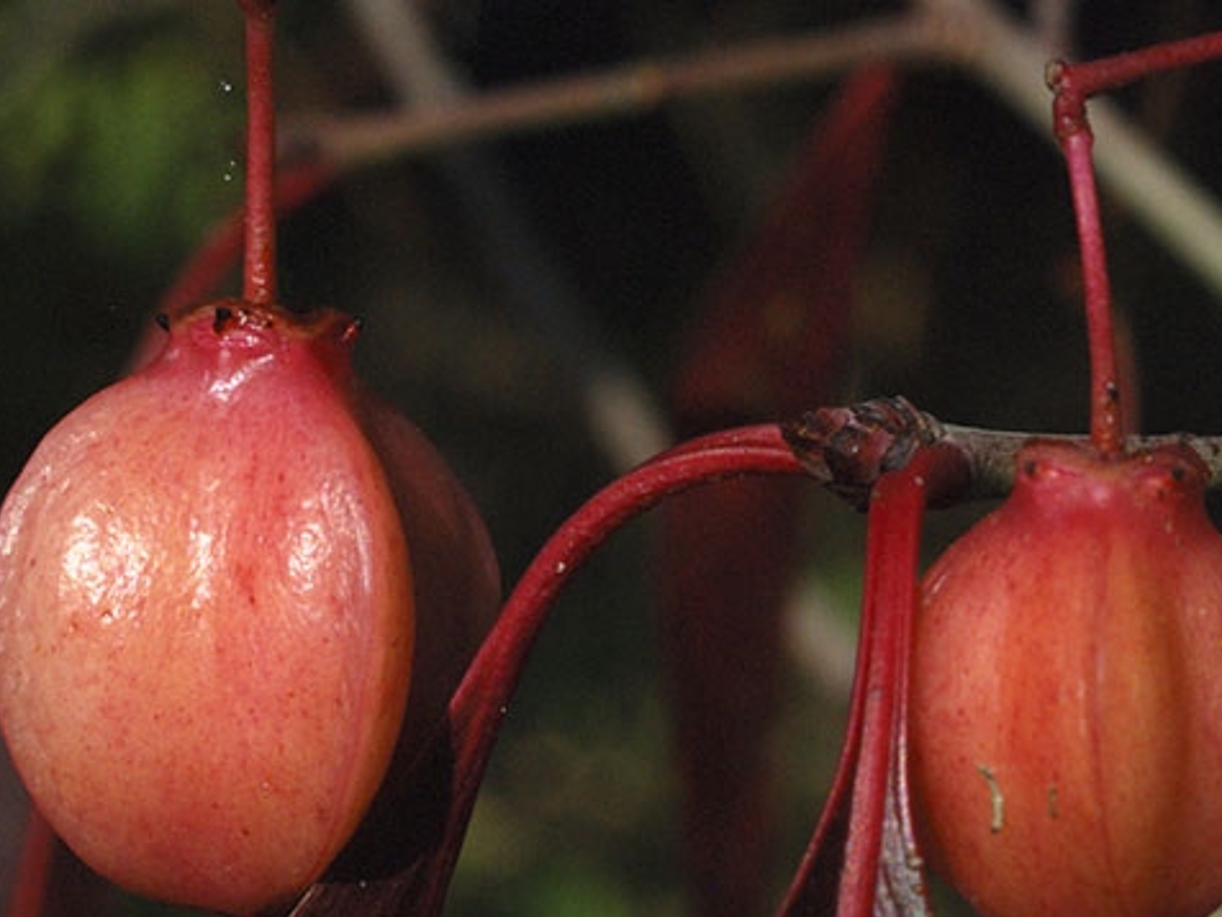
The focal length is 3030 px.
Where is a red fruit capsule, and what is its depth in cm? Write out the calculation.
Pixel: (206, 617)
Endpoints: (180, 900), (232, 304)
Span in pixels = sqrt((232 - 180)^2 + (900 - 304)^2) = 598 px
True span: about 1.3 cm
Distance = focal length * true span / span in pixels = 3030 * 1.3 / 598 = 6.6 cm
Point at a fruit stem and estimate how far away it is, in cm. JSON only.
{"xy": [1094, 263], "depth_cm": 6.8}
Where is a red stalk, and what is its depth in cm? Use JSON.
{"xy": [576, 550], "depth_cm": 7.0}
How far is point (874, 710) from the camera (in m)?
0.067
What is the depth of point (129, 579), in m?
0.064
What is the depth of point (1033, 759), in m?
0.065
